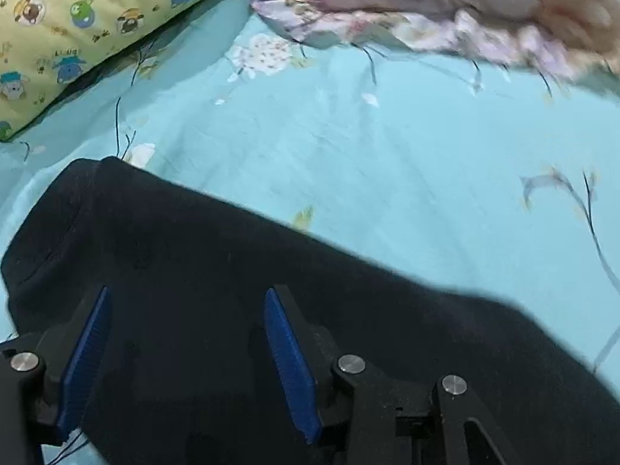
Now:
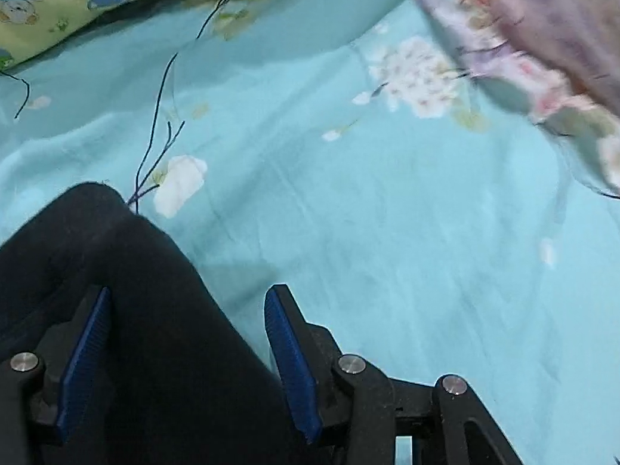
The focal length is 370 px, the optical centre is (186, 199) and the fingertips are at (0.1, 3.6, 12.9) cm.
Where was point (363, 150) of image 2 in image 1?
[239, 102]
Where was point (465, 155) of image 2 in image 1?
[301, 79]
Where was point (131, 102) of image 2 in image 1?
[99, 131]
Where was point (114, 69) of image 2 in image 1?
[82, 119]
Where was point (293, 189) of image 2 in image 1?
[205, 134]
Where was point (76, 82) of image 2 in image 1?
[59, 132]
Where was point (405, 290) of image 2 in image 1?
[285, 152]
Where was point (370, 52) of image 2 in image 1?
[232, 53]
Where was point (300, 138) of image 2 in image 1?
[203, 107]
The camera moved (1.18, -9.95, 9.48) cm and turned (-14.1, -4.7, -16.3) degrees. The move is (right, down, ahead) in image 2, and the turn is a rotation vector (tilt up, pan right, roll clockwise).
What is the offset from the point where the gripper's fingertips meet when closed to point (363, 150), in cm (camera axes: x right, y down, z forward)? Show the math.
Same point in image 1: (239, 102)
Lens distortion: significant, but it mostly cancels in the depth
Without the rotation = (239, 102) rotated by (14.1, 4.7, 16.3) degrees = (319, 21)
Shift in y = 21 - 150 = -129 px
Pixels from centre = 21 - 199 = -178 px
Depth = (focal length * move down - pixels from centre * move ahead) / shift = (370 * (-9.95) - (-178) * 9.48) / (-129) = (-3681.5 - (-1687.44)) / (-129) = -1994.06 / (-129) = 15.5 cm
Right of the camera ≈ 8.2 cm
Down from the camera ≈ -2.2 cm
From the fingertips = (right, down, depth) - fingertips = (8.2, -2.2, 15.5) - (0.1, 3.6, 12.9) = (8.1, -5.8, 2.6) cm
Would closing now pinch that exact spot? no
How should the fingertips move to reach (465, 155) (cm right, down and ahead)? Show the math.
Same point in image 1: (301, 79)
Lens distortion: significant, but it mostly cancels in the depth
Without the rotation = (301, 79) rotated by (14.1, 4.7, 16.3) degrees = (398, 12)
Shift in y = 12 - 155 = -143 px
Pixels from centre = 12 - 199 = -187 px
Depth = (focal length * move down - pixels from centre * move ahead) / shift = (370 * (-9.95) - (-187) * 9.48) / (-143) = (-3681.5 - (-1772.76)) / (-143) = -1908.74 / (-143) = 13.3 cm
Right of the camera ≈ 12.8 cm
Down from the camera ≈ -2.0 cm
From the fingertips = (right, down, depth) - fingertips = (12.8, -2.0, 13.3) - (0.1, 3.6, 12.9) = (12.7, -5.6, 0.4) cm
Would closing now pinch that exact spot? no
